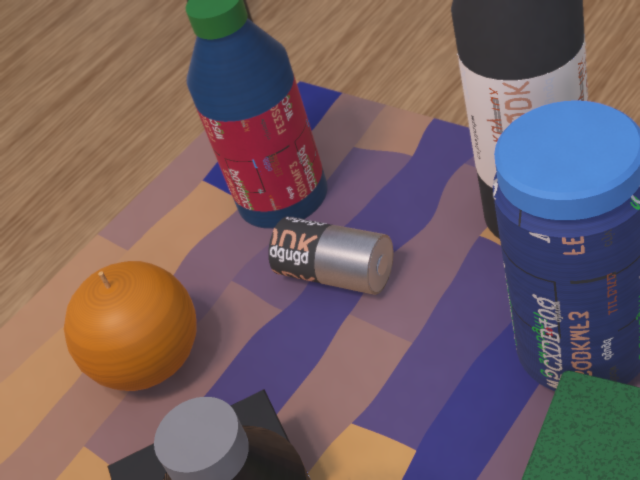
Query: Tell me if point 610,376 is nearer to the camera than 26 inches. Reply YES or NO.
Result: YES
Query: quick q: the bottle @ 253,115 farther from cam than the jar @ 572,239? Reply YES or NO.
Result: YES
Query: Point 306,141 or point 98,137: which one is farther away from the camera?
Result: point 98,137
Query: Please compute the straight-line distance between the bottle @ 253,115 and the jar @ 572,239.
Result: 8.3 inches
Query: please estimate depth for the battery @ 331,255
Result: 20.7 inches
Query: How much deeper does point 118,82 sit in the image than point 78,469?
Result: 54.3 inches
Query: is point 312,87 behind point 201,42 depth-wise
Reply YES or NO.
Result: YES
